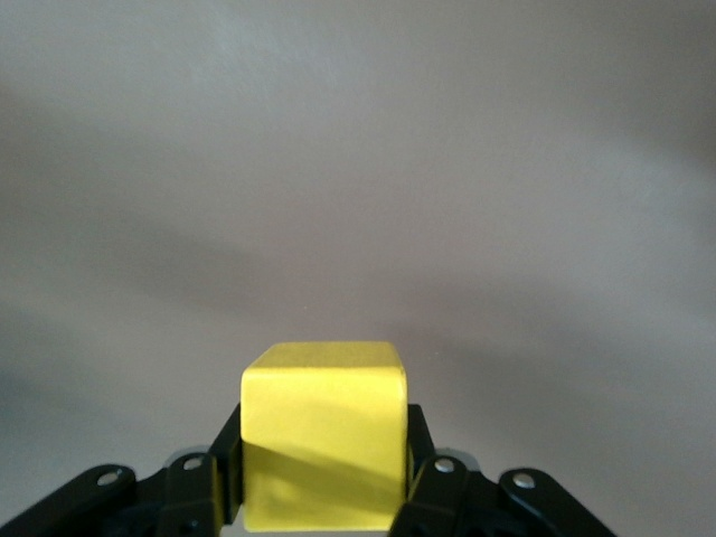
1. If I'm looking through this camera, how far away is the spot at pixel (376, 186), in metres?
0.336 metres
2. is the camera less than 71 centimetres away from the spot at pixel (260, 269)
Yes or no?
Yes
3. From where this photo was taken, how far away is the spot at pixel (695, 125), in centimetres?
30.5 centimetres
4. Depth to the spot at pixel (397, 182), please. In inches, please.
13.1 inches
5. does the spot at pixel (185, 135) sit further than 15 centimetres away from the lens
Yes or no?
Yes
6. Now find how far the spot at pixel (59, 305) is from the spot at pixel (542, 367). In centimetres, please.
42.5 centimetres
